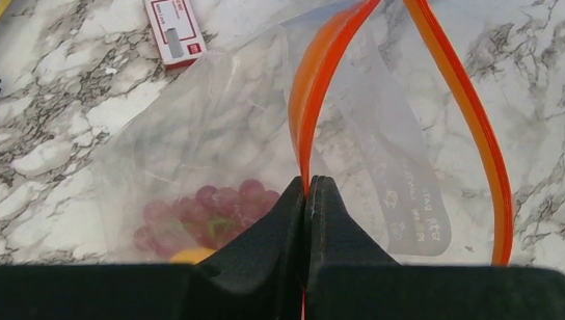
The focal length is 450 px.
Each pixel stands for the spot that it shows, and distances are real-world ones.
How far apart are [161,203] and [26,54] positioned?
162mm

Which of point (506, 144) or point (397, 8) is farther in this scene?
point (397, 8)

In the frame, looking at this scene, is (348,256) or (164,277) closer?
(164,277)

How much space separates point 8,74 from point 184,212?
0.175 m

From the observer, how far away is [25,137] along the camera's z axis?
353mm

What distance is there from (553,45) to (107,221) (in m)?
0.455

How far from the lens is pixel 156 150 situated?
0.360m

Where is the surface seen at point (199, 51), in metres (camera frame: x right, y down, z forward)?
(-0.067, -0.090, 0.375)

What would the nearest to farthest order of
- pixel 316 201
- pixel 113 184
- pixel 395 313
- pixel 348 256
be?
1. pixel 395 313
2. pixel 348 256
3. pixel 316 201
4. pixel 113 184

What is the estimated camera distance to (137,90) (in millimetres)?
374

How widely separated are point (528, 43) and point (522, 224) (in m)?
0.195

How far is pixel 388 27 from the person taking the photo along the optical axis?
1.386 feet

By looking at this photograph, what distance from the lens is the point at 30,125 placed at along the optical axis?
356 mm

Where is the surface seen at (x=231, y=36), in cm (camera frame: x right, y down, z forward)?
(-4.5, -10.9, 39.9)

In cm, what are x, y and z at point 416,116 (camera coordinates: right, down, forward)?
(12.2, -3.9, 39.5)

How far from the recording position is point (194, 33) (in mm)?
379

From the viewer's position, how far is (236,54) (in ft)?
1.293

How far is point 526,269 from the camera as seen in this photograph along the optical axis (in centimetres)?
3.3

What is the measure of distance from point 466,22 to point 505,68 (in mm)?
61

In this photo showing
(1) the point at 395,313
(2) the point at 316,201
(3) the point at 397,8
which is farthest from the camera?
(3) the point at 397,8

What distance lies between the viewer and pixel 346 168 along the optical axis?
1.225 ft

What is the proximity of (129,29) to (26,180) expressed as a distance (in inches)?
5.63

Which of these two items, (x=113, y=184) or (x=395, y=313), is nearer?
(x=395, y=313)
